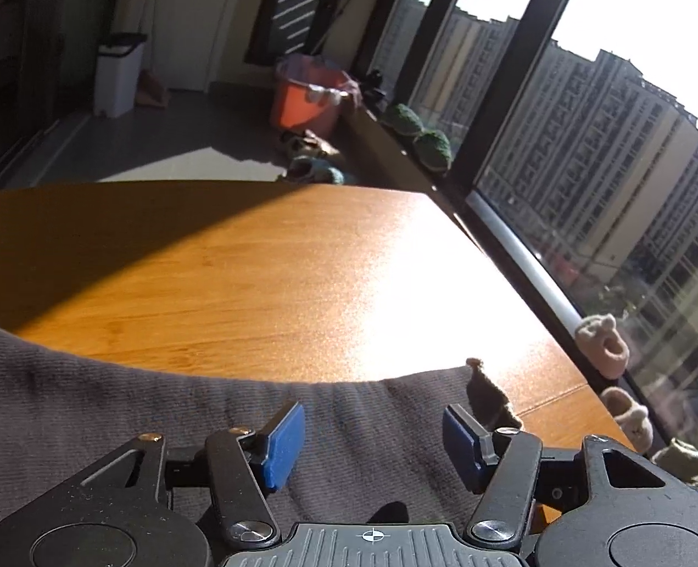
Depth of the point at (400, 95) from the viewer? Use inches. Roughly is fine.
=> Around 71 inches
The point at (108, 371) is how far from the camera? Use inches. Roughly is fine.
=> Around 6 inches
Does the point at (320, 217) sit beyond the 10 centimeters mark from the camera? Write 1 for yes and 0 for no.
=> 1
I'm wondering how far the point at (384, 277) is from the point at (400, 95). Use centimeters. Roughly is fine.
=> Around 177 centimeters
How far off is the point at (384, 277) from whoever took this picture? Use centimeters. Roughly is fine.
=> Around 30 centimeters
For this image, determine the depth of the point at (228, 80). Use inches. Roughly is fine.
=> Around 85 inches
